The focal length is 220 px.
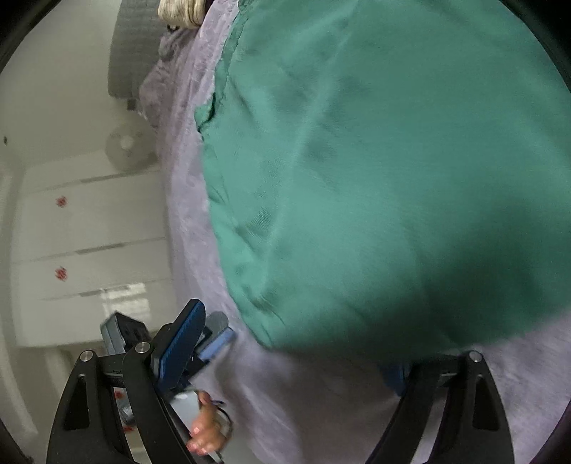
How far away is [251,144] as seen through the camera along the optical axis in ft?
0.463

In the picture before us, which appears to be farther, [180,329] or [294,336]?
[294,336]

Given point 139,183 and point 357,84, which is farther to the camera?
point 139,183

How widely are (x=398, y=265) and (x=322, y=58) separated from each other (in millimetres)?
95

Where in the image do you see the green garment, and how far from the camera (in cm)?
(375, 178), 7.2 cm

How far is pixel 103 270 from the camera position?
1.441 metres

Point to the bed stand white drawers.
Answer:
[89,243]

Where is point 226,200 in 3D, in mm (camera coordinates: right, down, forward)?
(-47, -37, 187)

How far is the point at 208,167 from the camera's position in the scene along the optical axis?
8.83 inches

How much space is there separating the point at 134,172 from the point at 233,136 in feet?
7.618

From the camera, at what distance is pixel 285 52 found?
0.293 feet

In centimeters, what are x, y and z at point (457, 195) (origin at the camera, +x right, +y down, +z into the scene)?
(5.0, -1.4, 4.7)

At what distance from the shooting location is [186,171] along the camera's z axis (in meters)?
0.362

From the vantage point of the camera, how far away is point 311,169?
0.100 metres

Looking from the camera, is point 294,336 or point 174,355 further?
point 294,336

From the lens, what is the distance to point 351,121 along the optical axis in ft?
0.248

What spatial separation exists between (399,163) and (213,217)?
18.9cm

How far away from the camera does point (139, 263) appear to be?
1.657 m

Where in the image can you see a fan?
(125,148)

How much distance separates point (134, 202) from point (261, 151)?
2145 mm
